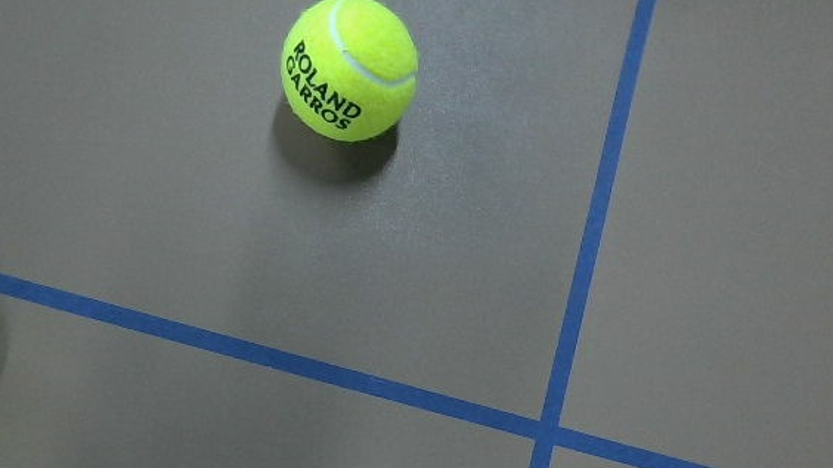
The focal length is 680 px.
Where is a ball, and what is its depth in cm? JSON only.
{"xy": [349, 52], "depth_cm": 31.4}
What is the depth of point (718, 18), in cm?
39.8
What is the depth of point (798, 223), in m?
0.38
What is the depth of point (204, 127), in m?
0.37
